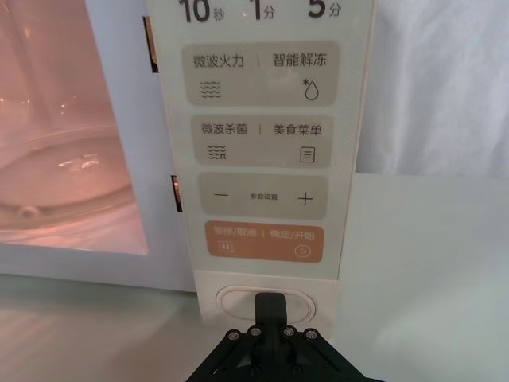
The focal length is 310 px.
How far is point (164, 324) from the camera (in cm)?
21.8
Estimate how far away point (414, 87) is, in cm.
42.2
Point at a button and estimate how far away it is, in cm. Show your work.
Position in the image: (283, 196)
Edges: (201, 194), (327, 198)
Apparent size = √((327 - 201)² + (198 - 194)²) = 126 px
Actual size ≈ 5.8 cm
Depth = focal length · actual size / apparent size = 310 · 5.8 / 126 = 14.3 cm
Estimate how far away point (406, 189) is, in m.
0.369
